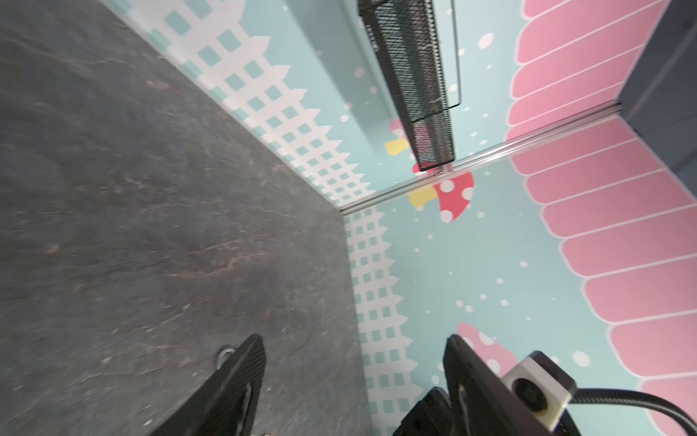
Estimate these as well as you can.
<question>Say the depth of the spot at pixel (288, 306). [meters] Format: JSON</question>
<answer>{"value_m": 0.511}</answer>
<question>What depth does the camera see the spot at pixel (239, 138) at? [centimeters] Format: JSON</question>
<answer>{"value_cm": 52.6}</answer>
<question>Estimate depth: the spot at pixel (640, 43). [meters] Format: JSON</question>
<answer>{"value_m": 0.598}</answer>
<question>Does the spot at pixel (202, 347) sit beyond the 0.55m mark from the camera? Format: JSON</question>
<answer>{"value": false}</answer>
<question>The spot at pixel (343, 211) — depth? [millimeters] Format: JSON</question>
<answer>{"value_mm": 1007}</answer>
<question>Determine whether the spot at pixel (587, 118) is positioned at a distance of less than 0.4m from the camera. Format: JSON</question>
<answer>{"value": false}</answer>
